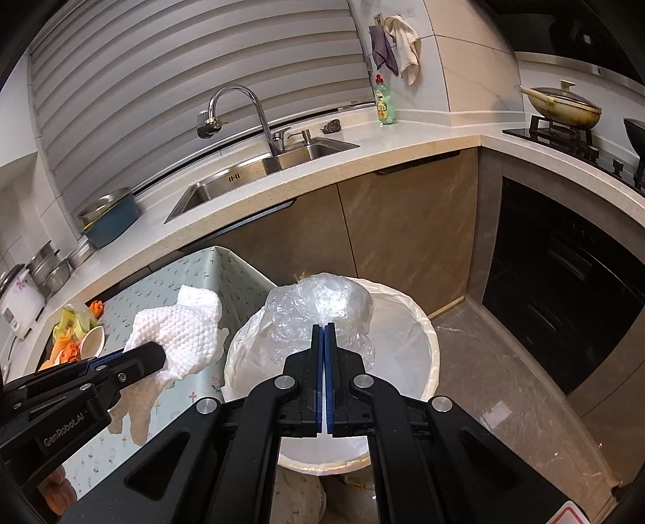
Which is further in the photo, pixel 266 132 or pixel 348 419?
pixel 266 132

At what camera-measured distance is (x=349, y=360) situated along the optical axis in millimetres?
96

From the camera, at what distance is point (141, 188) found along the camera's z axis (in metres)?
0.871

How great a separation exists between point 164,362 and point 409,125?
0.988 m

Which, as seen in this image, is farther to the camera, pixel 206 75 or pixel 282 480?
pixel 206 75

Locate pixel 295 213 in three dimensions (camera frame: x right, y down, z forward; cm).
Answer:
(-6.7, -13.3, 57.1)

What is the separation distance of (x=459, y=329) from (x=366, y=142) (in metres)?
0.853

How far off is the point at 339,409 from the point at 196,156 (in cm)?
114.2

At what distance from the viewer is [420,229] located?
0.722 metres

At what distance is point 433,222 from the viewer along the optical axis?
724 mm

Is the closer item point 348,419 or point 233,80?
point 348,419

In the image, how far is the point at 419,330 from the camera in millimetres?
268

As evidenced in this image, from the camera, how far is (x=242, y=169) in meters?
0.907

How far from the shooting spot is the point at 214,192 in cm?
90.1

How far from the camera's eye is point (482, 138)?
0.573 meters

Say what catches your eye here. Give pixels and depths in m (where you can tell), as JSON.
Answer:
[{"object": "crumpled clear plastic bag", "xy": [318, 306]}, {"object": "bin", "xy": [427, 334], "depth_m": 0.245}]

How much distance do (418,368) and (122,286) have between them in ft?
2.249

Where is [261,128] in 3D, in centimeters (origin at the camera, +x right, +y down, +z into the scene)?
(-27.4, -62.0, 93.7)
